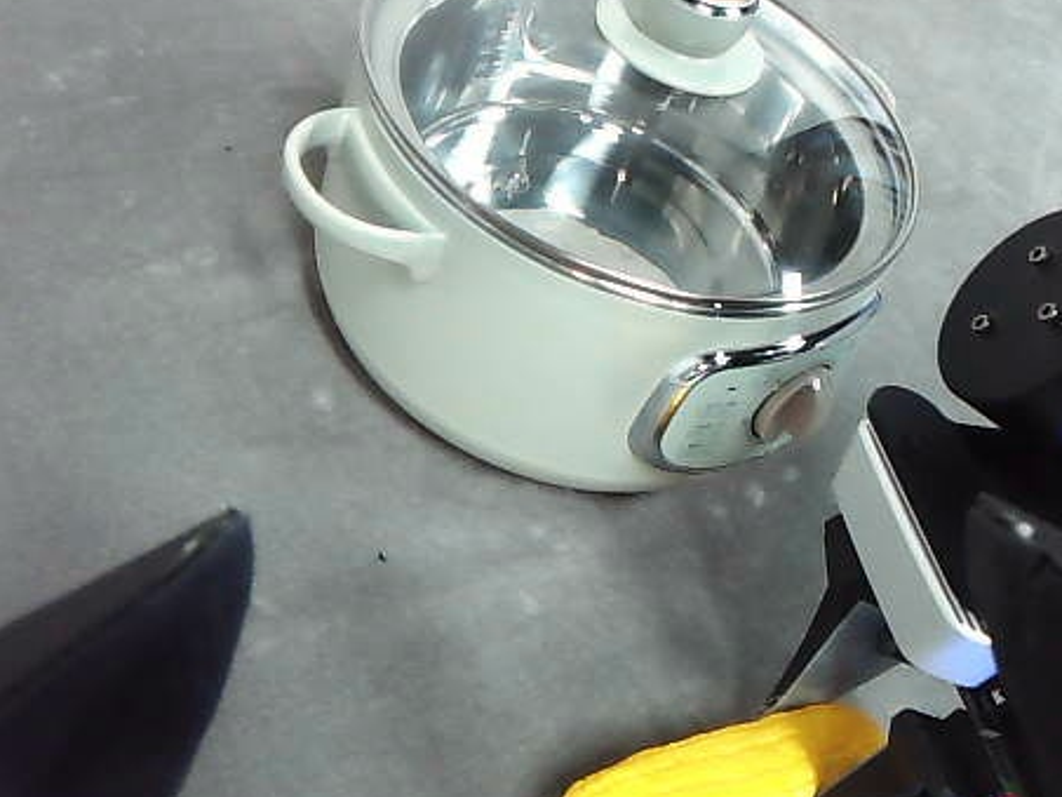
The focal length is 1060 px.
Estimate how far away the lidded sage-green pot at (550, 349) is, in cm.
40.1
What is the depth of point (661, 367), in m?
0.382
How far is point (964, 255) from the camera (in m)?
0.679
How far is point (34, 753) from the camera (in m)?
0.089
